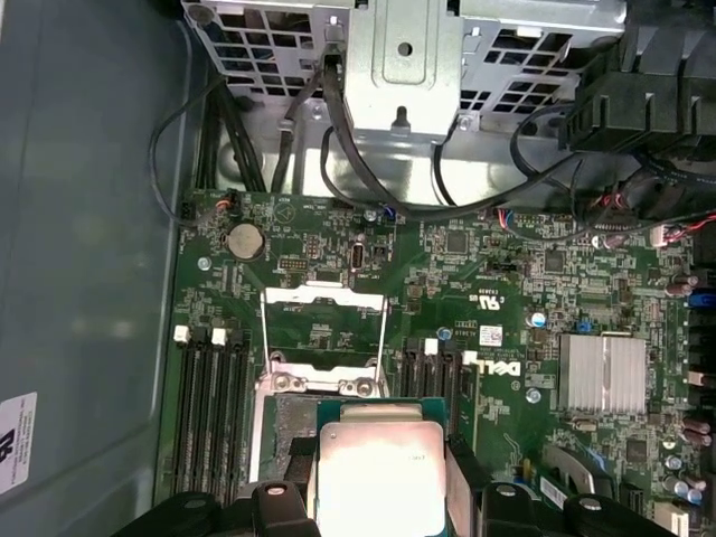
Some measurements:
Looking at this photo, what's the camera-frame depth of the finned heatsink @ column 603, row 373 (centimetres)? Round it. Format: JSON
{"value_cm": 25}
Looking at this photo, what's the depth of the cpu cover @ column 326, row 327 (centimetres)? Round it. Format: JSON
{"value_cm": 26}
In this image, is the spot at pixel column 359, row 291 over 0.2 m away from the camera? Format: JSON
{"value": true}
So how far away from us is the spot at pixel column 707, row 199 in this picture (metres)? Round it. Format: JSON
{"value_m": 0.24}
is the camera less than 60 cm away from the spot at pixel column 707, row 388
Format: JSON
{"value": true}
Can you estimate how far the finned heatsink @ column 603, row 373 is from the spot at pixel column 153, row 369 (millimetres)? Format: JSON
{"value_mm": 249}
